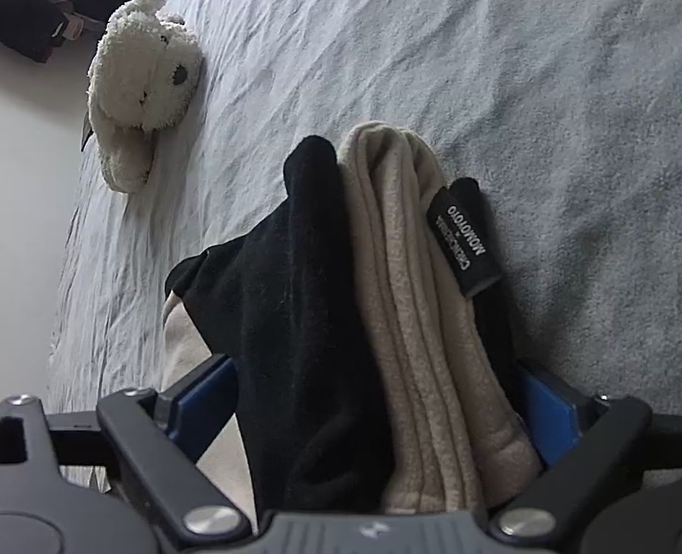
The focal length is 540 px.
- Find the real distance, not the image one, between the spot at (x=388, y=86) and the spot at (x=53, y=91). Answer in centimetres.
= 257.0
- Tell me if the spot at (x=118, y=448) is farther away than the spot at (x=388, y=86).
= nope
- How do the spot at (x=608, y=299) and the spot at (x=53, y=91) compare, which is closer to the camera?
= spot at (x=608, y=299)
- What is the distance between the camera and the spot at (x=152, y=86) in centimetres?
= 52.7
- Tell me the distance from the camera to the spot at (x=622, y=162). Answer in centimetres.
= 12.9
